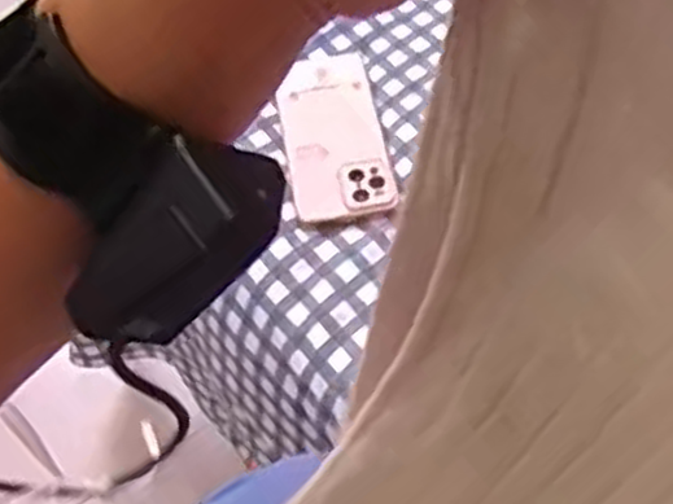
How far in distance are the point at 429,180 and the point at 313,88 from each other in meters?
0.458

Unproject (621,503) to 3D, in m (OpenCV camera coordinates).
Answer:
(0.092, 0.080, 0.306)

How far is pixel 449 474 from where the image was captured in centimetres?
32.9

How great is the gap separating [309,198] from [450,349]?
38.4 centimetres

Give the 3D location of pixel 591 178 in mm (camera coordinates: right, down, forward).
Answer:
(70, -20, 257)

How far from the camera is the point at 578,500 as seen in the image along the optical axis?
313 mm

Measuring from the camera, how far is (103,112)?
258mm

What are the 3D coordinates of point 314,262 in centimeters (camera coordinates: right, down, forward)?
(-1.3, 0.7, 66.7)

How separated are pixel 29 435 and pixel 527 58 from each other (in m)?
0.292

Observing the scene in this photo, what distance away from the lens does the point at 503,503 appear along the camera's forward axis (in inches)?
12.82

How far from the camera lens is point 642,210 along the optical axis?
0.257 m

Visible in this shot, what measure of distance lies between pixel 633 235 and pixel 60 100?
160mm

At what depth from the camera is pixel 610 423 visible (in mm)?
295

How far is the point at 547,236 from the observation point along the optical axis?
272 millimetres

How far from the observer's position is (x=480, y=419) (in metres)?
0.313

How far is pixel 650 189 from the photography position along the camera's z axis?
0.828ft

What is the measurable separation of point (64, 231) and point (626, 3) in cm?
16.3

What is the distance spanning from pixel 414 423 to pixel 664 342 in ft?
0.303
